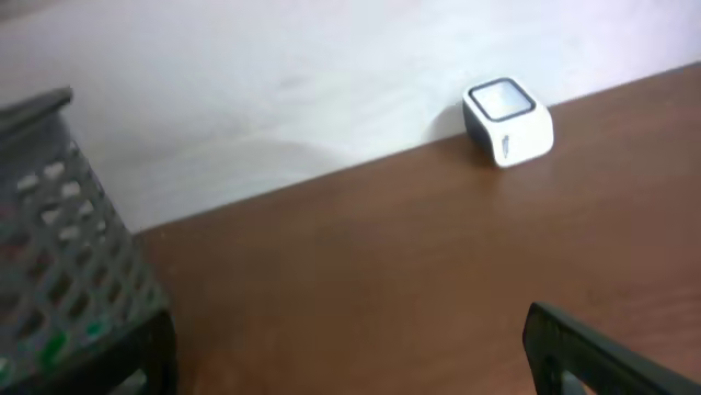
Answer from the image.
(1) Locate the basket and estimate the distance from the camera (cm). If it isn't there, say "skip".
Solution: x=55, y=274, 27 cm
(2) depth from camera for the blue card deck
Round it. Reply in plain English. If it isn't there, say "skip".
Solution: skip
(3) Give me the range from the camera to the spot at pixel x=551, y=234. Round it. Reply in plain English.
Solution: 39 cm from the camera.
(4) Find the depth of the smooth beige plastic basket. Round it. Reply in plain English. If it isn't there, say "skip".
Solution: skip
